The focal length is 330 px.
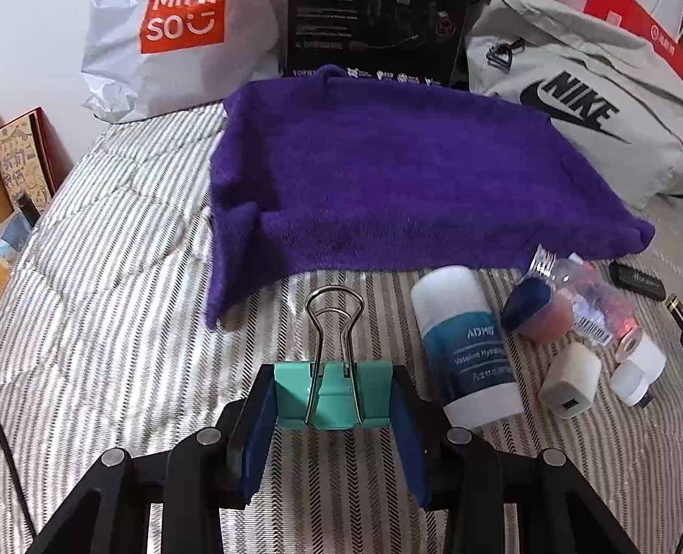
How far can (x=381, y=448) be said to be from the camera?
130mm

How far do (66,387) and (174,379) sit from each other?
2.91 inches

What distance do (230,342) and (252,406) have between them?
0.077 metres

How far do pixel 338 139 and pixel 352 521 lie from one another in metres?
0.271

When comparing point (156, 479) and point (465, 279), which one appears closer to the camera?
point (156, 479)

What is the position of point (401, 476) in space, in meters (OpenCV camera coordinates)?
(0.026, 0.086, 0.122)

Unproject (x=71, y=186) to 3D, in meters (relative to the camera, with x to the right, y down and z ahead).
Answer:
(-0.261, -0.093, 0.230)

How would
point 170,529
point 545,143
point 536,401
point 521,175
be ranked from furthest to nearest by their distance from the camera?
point 545,143
point 521,175
point 536,401
point 170,529

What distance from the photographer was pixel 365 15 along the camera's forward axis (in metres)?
0.289

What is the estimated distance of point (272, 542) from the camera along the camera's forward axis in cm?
10.0

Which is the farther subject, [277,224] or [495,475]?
[277,224]

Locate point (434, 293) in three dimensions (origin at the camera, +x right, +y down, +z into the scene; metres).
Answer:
(0.043, 0.008, 0.149)

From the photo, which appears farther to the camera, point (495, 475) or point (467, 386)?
point (467, 386)

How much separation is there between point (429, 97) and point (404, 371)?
302mm

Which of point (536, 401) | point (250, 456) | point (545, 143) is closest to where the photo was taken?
point (250, 456)

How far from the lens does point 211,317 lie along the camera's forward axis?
0.138 m

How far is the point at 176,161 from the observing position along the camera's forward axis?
9.83 inches

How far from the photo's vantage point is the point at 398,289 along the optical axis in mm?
184

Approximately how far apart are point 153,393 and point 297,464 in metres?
0.079

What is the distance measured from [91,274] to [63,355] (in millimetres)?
61

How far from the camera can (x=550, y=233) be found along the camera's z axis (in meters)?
0.180

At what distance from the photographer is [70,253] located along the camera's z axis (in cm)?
18.3

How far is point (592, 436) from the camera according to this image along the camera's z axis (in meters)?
0.130
